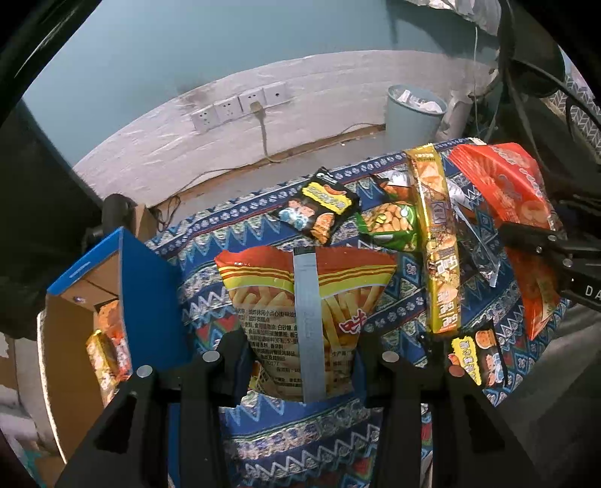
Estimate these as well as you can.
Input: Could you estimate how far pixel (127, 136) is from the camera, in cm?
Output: approximately 53.5 centimetres
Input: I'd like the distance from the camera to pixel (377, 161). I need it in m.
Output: approximately 0.327 metres
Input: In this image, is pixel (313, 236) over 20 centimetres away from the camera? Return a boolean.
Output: true
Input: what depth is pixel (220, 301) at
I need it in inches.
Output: approximately 9.8 inches
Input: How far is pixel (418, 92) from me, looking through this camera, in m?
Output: approximately 0.639 metres
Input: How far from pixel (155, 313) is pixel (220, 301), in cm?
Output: approximately 7.7 centimetres
